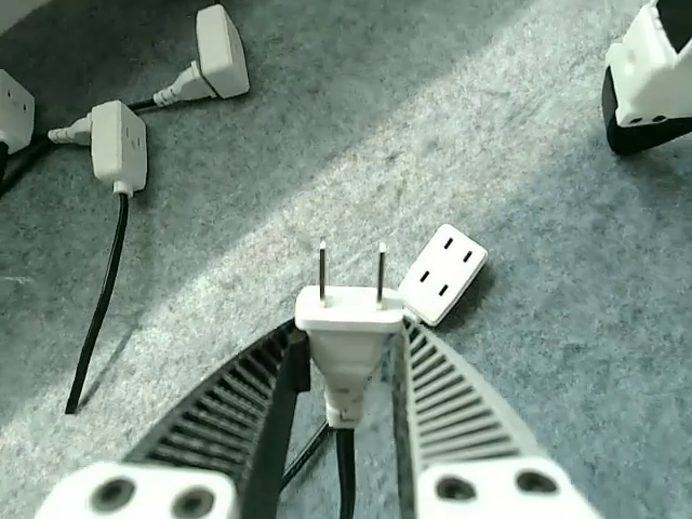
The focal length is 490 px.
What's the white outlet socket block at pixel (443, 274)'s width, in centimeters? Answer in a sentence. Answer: I'd estimate 3.0 cm.
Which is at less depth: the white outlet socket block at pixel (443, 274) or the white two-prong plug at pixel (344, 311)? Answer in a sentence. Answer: The white two-prong plug is closest.
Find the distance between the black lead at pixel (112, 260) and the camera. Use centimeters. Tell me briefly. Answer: Estimated at 28.1 cm.
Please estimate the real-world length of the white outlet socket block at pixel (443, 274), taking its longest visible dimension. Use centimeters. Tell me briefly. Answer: About 4.9 cm, I think.
